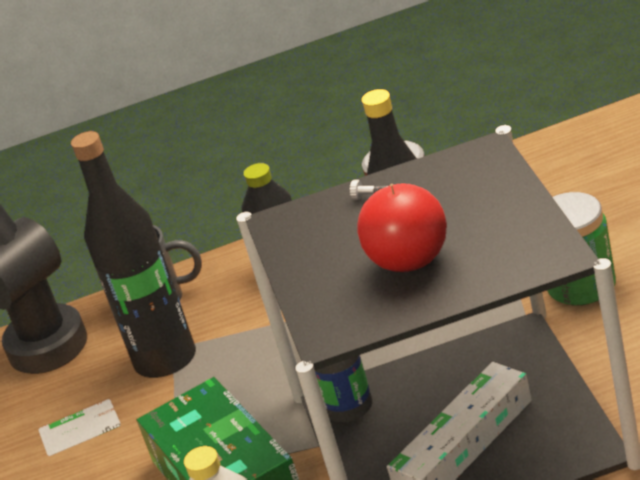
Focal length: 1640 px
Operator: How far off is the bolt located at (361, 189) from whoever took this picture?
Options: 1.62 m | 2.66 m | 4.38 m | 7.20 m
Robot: 1.62 m
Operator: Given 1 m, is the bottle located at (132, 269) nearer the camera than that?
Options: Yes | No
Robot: No
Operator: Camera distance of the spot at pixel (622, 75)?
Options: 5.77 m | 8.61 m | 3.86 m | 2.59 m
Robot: 3.86 m
